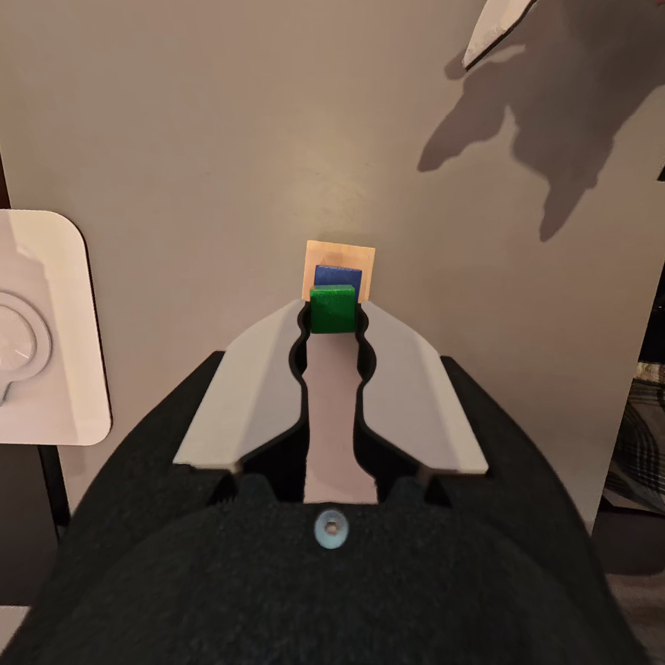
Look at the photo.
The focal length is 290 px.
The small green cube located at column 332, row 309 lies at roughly 13.0 centimeters from the camera.
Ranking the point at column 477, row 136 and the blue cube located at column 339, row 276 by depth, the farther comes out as the point at column 477, row 136.
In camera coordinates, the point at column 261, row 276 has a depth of 26.8 centimeters.
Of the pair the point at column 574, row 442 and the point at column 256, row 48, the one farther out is the point at column 574, row 442.
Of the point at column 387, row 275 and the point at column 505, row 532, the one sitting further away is the point at column 387, row 275.
